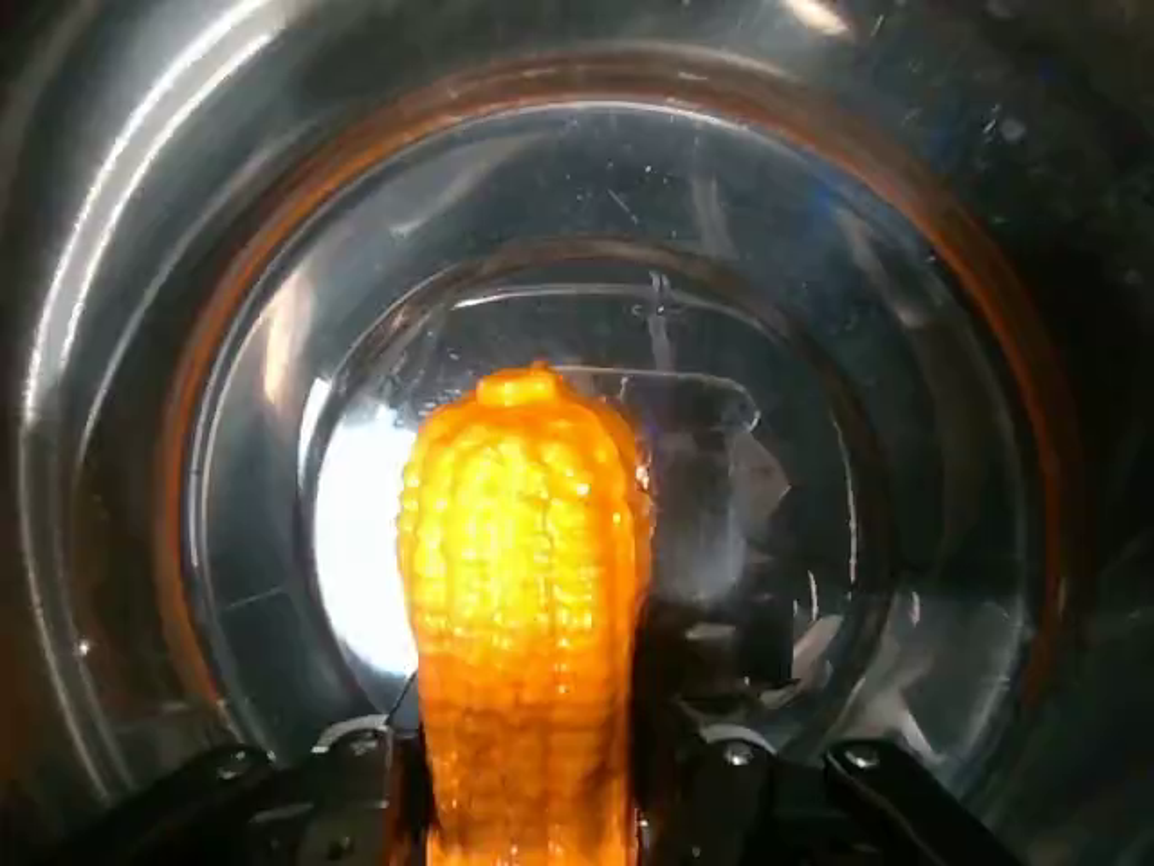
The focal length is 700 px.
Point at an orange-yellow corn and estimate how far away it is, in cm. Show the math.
Position in the image: (522, 578)
Endpoints: (408, 614), (641, 614)
Size in the image = 641 - 408 = 233 px
Real size: about 3.8 cm
Distance = focal length * real size / size in the image = 700 * 3.8 / 233 = 11.4 cm
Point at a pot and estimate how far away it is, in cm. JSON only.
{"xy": [938, 323], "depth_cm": 15.8}
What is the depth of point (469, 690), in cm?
11.0
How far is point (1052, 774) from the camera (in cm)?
14.5
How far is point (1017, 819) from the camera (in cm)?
14.6
